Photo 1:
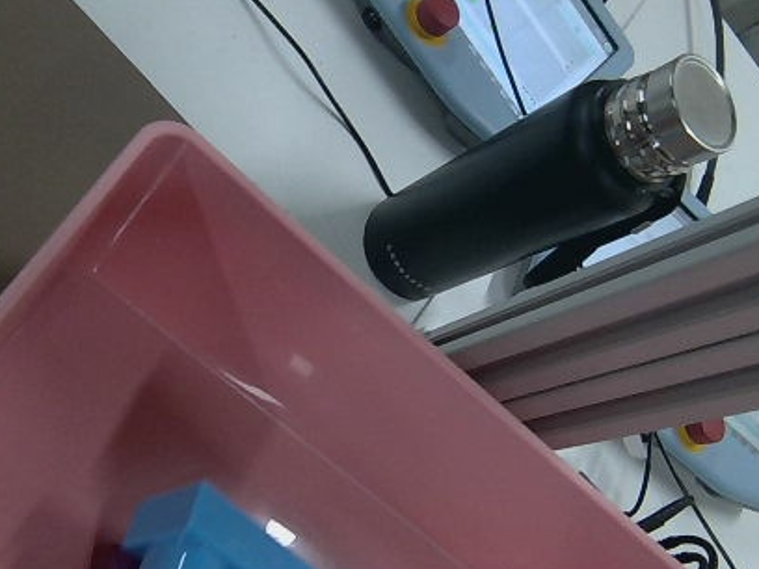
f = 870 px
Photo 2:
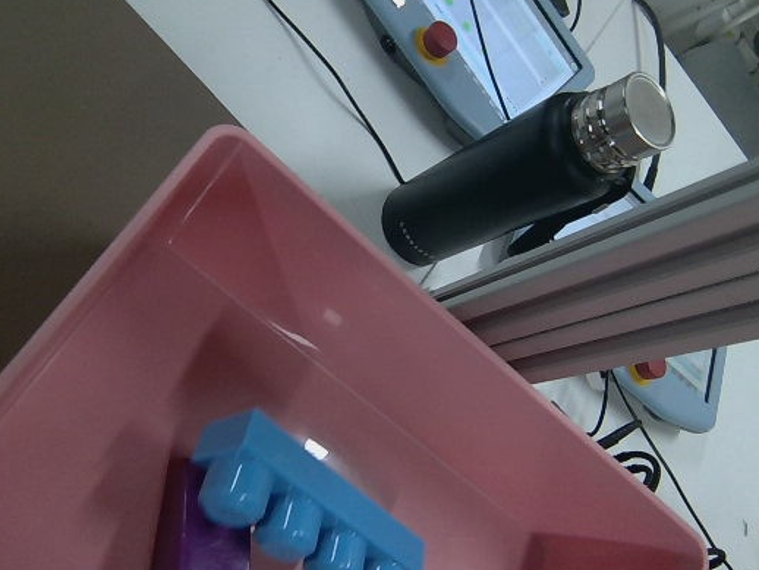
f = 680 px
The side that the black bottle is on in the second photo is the right.
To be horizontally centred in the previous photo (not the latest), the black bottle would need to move left.
